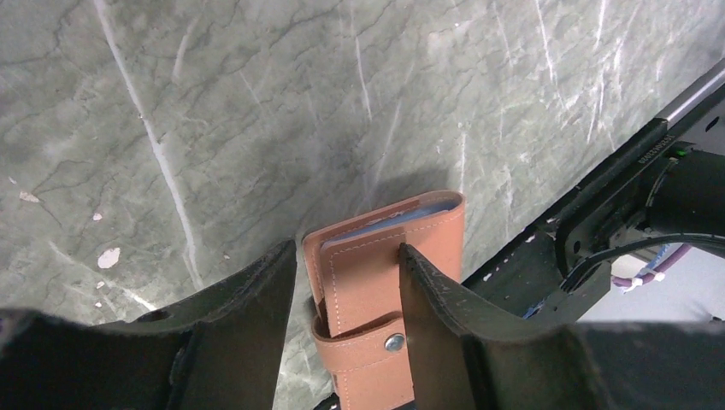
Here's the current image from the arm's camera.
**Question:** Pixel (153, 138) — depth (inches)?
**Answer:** About 4.6 in

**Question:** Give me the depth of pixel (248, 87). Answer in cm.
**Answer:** About 12.3 cm

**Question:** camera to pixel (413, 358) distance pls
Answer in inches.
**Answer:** About 4.3 in

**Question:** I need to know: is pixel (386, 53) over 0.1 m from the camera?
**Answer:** Yes

